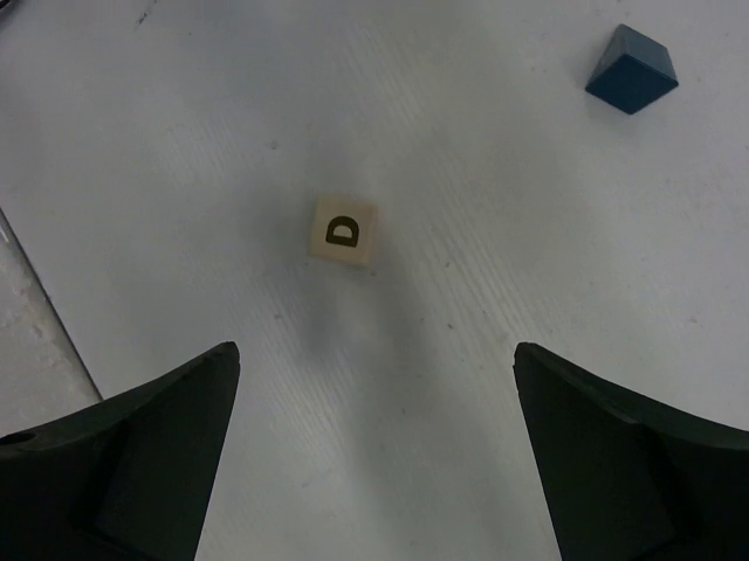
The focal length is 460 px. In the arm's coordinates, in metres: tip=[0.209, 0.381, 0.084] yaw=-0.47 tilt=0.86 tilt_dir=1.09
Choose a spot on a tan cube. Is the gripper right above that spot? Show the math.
Tan cube: pixel (344, 222)
Spot straight below the gripper: (380, 319)
Offset right in the picture ~ -0.016 m
Offset up in the picture ~ 0.048 m
Picture right, in the arm's axes = (cos(yaw), sin(yaw)) = (cos(-0.47), sin(-0.47)) = (0.892, -0.453)
Picture up, in the arm's axes = (-sin(yaw), cos(yaw)) = (0.453, 0.892)
Move = offset right * picture right + offset up * picture up = -0.016 * (0.892, -0.453) + 0.048 * (0.453, 0.892) = (0.007, 0.050) m
Goal = tip + move = (0.209, 0.381) + (0.007, 0.050) = (0.216, 0.431) m
Distance to move = sqrt(0.007**2 + 0.050**2) = 0.050 m
Lined up (within 0.02 m)? 0.050 >= 0.02, so no
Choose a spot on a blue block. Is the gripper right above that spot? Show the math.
Blue block: pixel (633, 75)
Spot straight below the gripper: (380, 319)
Offset right in the picture ~ 0.124 m
Offset up in the picture ~ 0.119 m
Picture right, in the arm's axes = (cos(yaw), sin(yaw)) = (cos(-0.47), sin(-0.47)) = (0.892, -0.453)
Picture up, in the arm's axes = (-sin(yaw), cos(yaw)) = (0.453, 0.892)
Move = offset right * picture right + offset up * picture up = 0.124 * (0.892, -0.453) + 0.119 * (0.453, 0.892) = (0.165, 0.050) m
Goal = tip + move = (0.209, 0.381) + (0.165, 0.050) = (0.374, 0.431) m
Distance to move = sqrt(0.165**2 + 0.050**2) = 0.172 m
Lined up (within 0.02 m)? 0.172 >= 0.02, so no
